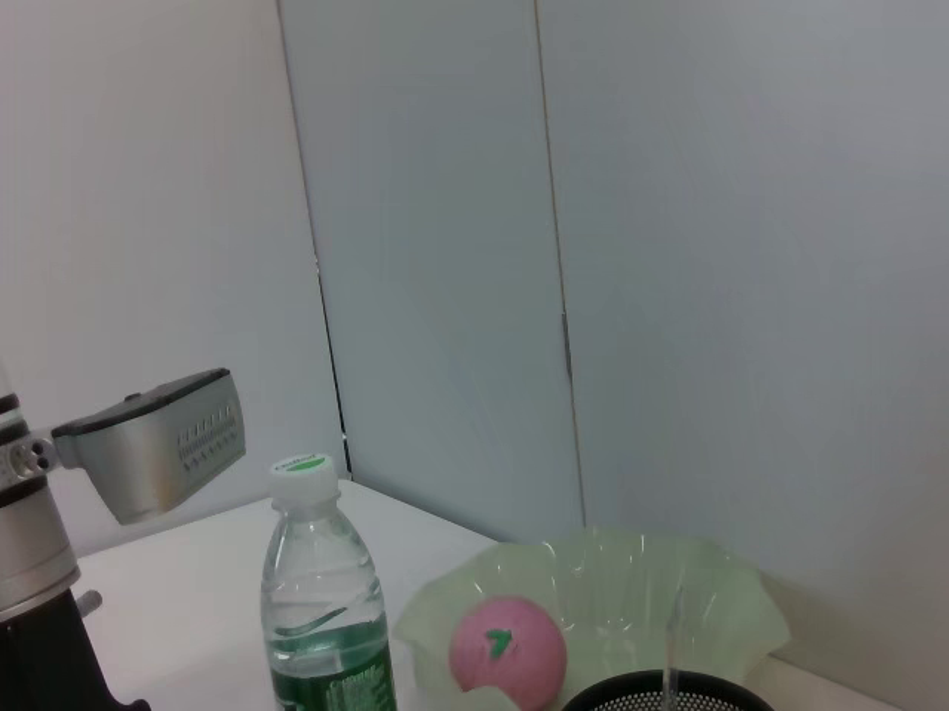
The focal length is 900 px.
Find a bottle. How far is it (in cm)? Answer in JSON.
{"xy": [321, 591], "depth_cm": 42.4}
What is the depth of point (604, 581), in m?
0.601
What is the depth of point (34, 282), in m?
0.788
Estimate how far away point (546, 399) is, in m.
0.669
